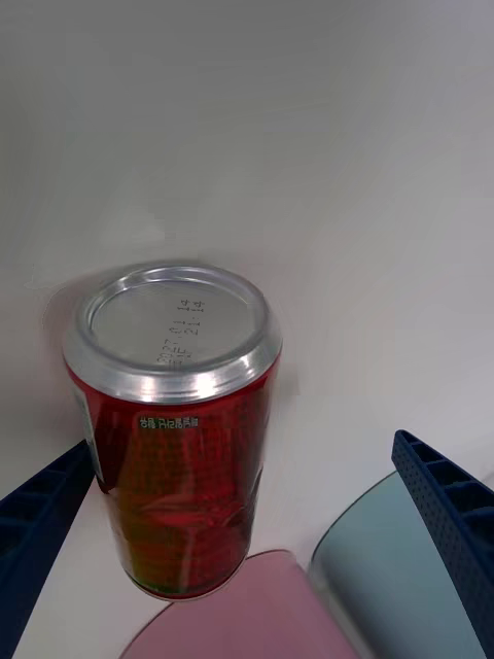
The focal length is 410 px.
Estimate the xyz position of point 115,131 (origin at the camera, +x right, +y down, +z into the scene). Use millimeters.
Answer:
(-29, -46, 91)

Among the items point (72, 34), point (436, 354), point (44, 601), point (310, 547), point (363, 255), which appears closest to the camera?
point (72, 34)

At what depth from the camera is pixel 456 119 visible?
0.144 m

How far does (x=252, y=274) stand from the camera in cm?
13.6

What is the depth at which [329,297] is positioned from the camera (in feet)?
0.538

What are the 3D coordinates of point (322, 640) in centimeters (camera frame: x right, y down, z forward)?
(5.0, 19.3, 25.0)

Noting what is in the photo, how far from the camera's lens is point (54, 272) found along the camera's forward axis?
10.2 centimetres

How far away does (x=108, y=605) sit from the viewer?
0.712ft

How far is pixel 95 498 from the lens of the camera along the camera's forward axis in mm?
161

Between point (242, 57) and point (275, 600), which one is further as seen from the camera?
point (275, 600)

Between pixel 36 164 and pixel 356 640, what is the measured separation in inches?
15.14

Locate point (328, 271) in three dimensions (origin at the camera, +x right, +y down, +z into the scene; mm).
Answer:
(33, -23, 155)

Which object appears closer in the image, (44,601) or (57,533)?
(57,533)

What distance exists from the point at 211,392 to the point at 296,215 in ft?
0.246

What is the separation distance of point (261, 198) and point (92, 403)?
3.00 inches

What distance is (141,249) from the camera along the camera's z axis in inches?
4.36

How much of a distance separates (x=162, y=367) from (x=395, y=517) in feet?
0.994

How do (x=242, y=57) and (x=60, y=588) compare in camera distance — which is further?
(x=60, y=588)

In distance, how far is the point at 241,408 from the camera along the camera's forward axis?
8.7 centimetres

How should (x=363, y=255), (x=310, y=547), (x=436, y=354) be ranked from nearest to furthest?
(x=363, y=255) < (x=436, y=354) < (x=310, y=547)

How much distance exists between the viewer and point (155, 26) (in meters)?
0.084

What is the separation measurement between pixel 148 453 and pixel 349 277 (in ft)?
0.361

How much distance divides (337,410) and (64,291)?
0.162 meters
